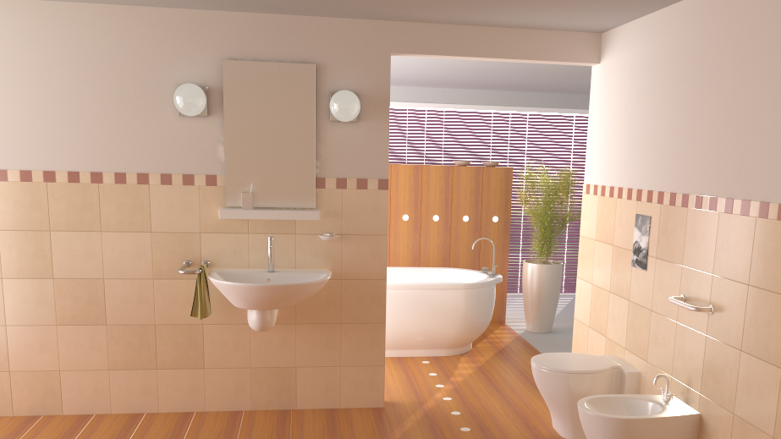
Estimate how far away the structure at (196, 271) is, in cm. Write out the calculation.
Endpoints: (180, 267), (208, 267)
Real size ≈ 15.3 cm
Size in pixels = 208 - 180 = 28 px
Focal length ≈ 750 px
Depth = focal length · real size / size in pixels = 750 · 15.3 / 28 = 409.8 cm
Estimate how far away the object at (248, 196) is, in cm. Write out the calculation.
Endpoints: (251, 182), (251, 209)
Real size ≈ 15.0 cm
Size in pixels = 209 - 182 = 27 px
Depth = focal length · real size / size in pixels = 750 · 15.0 / 27 = 416.7 cm
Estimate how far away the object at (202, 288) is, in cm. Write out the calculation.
Endpoints: (205, 265), (196, 317)
Real size ≈ 29.3 cm
Size in pixels = √((205 - 196)² + (317 - 265)²) = 53 px
Depth = focal length · real size / size in pixels = 750 · 29.3 / 53 = 414.6 cm
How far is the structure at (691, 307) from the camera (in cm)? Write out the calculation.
Endpoints: (668, 297), (713, 312)
Real size ≈ 21.1 cm
Size in pixels = √((713 - 668)² + (312 - 297)²) = 47 px
Depth = focal length · real size / size in pixels = 750 · 21.1 / 47 = 336.7 cm
